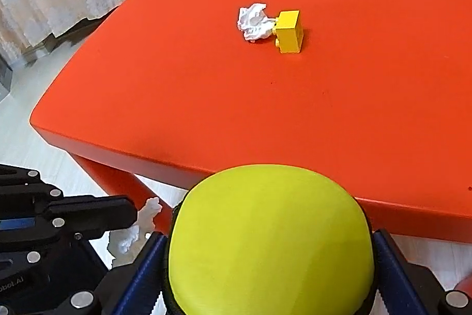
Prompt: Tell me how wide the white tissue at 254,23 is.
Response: Approx. 1.3 in

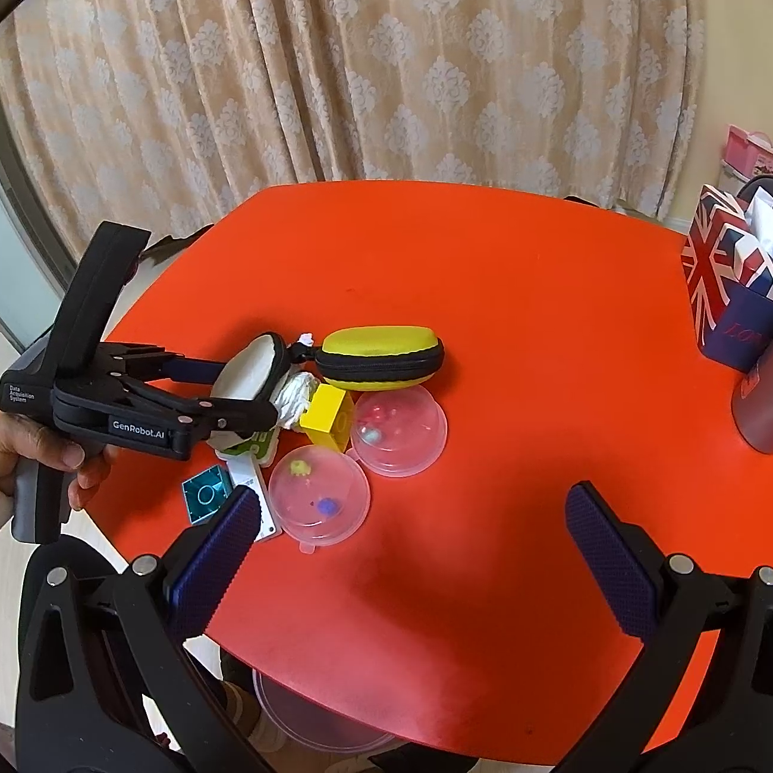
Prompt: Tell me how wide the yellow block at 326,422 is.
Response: Approx. 1.1 in

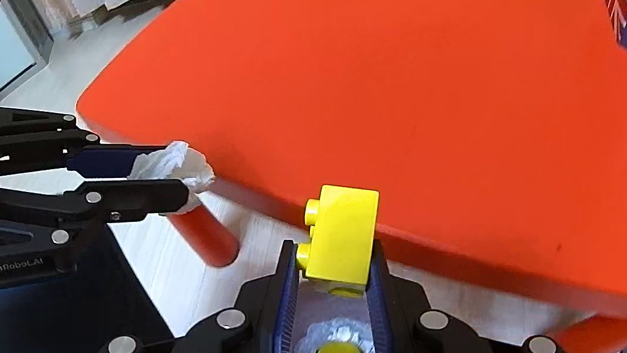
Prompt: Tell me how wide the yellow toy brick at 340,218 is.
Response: Approx. 0.8 in

